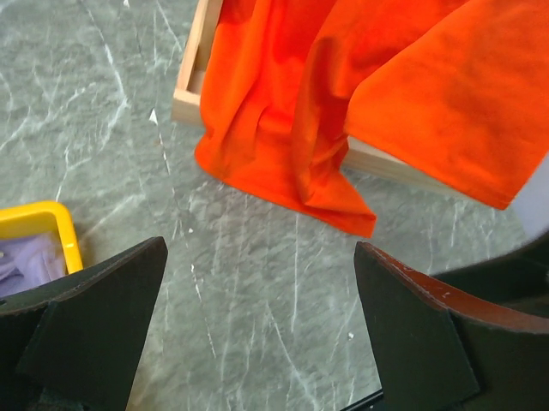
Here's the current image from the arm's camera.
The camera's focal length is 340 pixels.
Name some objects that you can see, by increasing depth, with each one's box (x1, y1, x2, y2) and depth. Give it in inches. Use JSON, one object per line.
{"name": "orange cloth", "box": [196, 0, 549, 236], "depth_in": 8.1}
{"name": "yellow plastic bin", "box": [0, 201, 83, 274], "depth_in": 12.2}
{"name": "wooden tray", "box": [172, 0, 462, 195], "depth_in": 19.2}

